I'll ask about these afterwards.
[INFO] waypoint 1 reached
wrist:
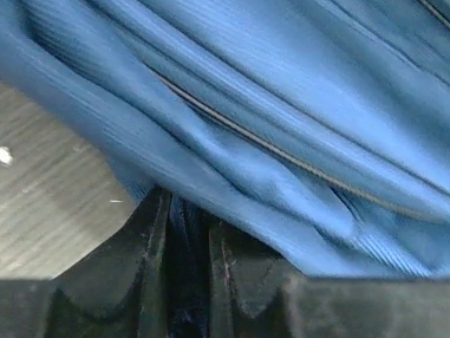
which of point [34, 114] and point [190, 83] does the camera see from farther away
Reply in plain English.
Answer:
Point [34, 114], by depth.
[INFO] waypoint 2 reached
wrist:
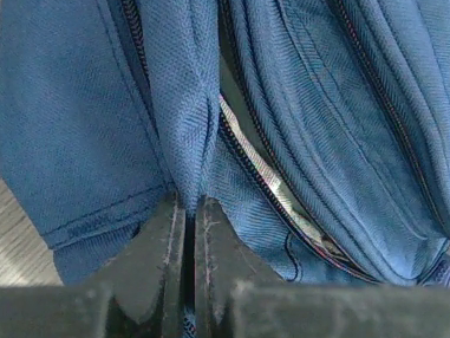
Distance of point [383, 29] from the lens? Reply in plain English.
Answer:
Approximately 15.4 centimetres.
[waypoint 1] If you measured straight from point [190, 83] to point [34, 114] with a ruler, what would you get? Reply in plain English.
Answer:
roughly 5.3 centimetres
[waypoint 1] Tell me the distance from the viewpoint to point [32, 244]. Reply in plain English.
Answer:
I'd say 15.2 centimetres.
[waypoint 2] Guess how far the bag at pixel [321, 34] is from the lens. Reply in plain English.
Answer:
It's roughly 15.8 centimetres from the lens.
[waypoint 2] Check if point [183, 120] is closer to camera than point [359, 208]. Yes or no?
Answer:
Yes.
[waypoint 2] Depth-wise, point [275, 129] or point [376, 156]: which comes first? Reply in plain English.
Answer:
Point [275, 129], I think.
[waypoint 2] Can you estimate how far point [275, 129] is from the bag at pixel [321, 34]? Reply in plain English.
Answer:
They're about 3.4 centimetres apart.
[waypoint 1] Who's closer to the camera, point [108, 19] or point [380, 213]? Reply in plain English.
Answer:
Point [108, 19] sits closer.
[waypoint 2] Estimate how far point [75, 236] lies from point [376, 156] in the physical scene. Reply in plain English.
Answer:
Best guess: 10.6 centimetres.
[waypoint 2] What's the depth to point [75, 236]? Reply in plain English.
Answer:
Somewhere near 16.2 centimetres.
